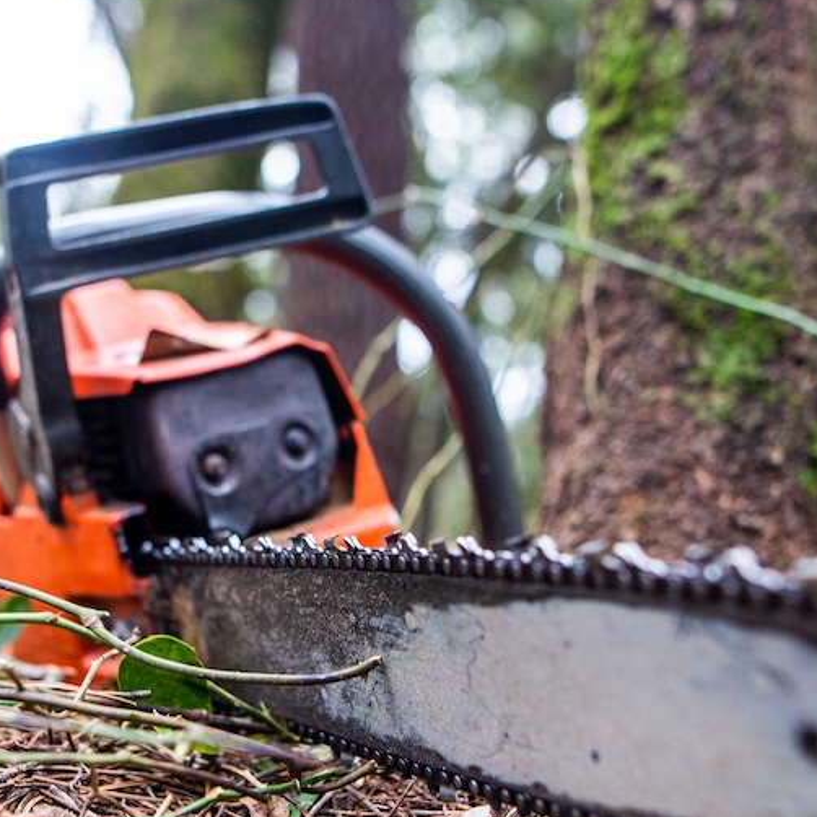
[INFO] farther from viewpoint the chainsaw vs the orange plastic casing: The orange plastic casing
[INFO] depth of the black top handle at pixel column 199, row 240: 616 mm
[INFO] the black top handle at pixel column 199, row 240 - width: 240 mm
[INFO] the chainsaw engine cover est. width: 113 mm
